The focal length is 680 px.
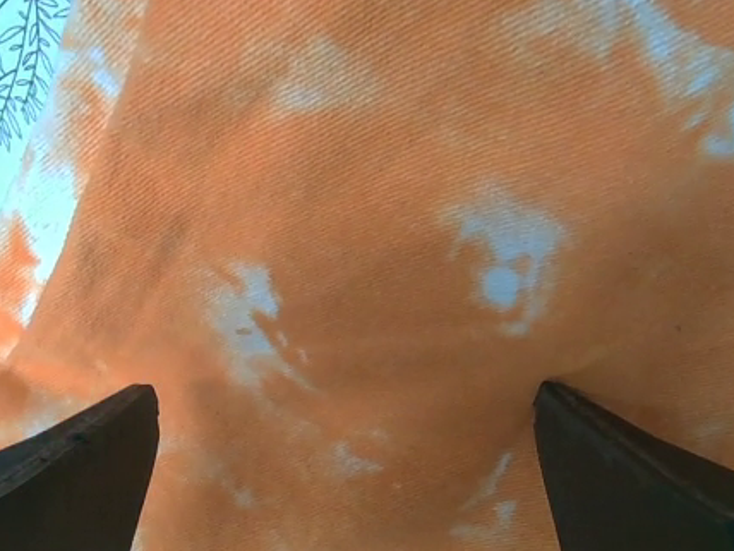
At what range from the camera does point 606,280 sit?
0.126 m

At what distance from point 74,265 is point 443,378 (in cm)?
9.3

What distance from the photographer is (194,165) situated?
143mm

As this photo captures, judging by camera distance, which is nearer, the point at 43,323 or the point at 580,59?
the point at 580,59

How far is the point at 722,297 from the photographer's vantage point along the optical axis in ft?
0.404

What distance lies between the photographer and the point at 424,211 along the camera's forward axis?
130 millimetres

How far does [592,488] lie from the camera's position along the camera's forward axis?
114 mm

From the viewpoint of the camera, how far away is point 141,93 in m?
0.142

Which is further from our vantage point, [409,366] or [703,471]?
[409,366]

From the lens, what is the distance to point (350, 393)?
0.491 feet

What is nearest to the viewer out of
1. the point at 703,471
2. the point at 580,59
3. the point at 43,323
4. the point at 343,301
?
the point at 703,471

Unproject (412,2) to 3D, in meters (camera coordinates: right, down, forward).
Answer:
(0.008, -0.048, 0.120)

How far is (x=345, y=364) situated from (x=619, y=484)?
0.064 metres

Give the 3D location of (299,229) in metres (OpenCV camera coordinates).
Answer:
(-0.014, -0.009, 0.139)

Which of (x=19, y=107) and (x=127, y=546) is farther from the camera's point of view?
(x=19, y=107)

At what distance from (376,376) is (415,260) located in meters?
0.029

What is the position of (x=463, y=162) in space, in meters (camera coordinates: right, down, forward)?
(0.018, -0.021, 0.125)

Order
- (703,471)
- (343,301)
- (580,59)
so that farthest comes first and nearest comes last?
(343,301) → (580,59) → (703,471)

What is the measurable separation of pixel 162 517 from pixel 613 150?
0.139 m

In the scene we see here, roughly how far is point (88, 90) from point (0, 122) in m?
0.053

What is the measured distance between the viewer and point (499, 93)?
4.76 inches

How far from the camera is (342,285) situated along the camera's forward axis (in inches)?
5.49

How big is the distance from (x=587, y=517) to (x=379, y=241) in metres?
0.063
